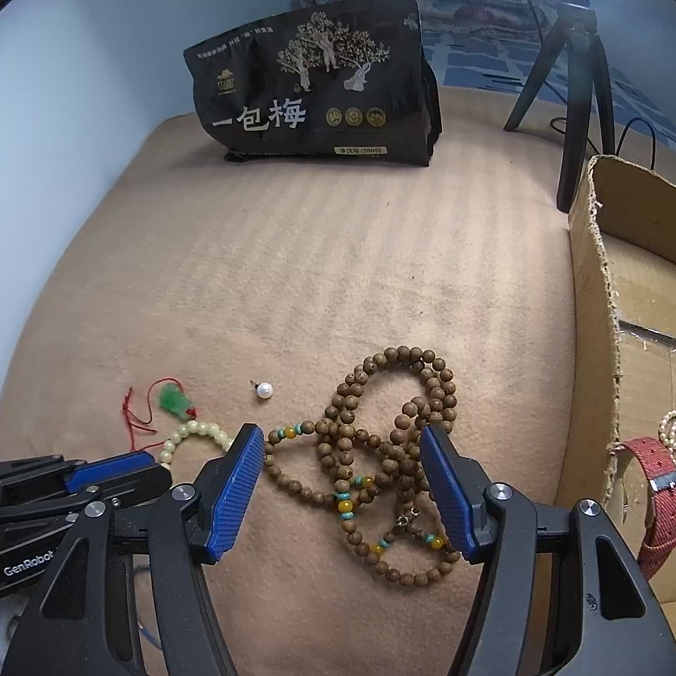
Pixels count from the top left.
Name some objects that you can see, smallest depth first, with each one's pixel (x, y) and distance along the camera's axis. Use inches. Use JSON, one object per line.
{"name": "brown wooden bead necklace", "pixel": [399, 458], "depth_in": 5.4}
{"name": "white pearl bracelet", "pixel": [213, 430], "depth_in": 6.6}
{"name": "pearl earring", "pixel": [264, 390], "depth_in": 6.6}

